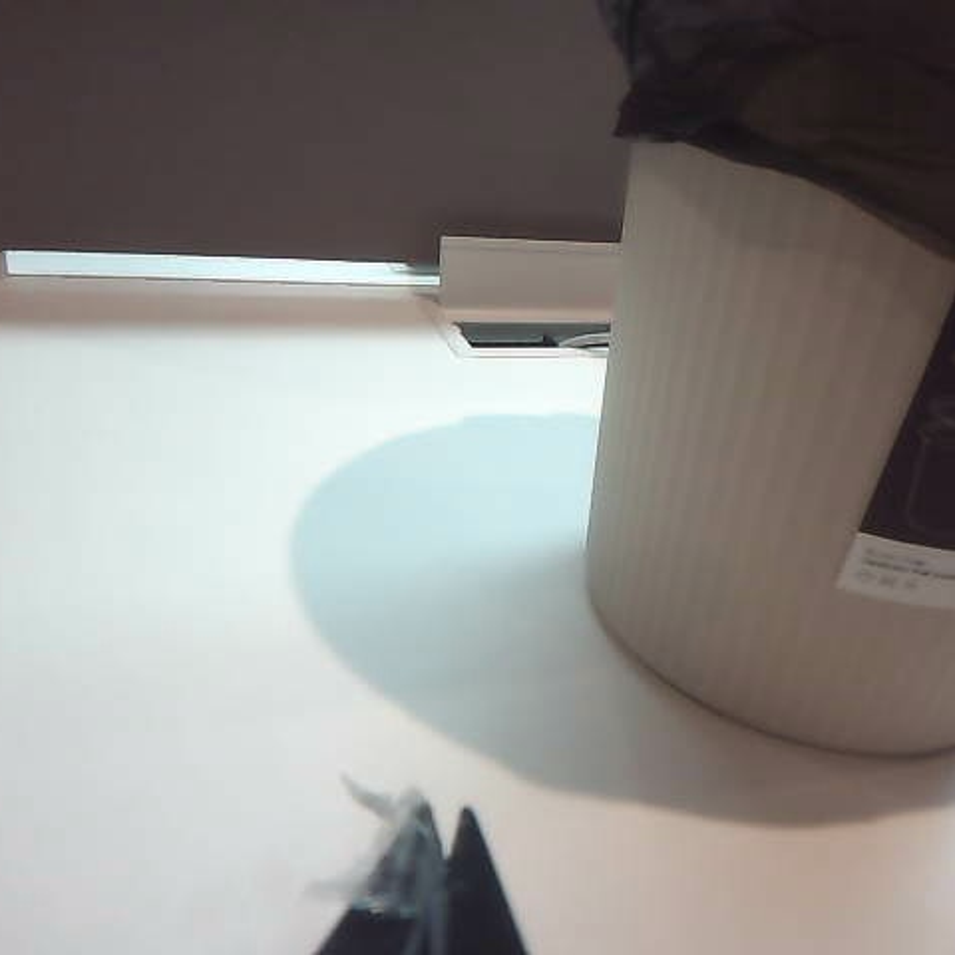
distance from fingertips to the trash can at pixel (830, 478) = 20.6cm.
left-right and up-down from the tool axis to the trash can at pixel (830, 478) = 9.8cm to the right, 5.2cm down.
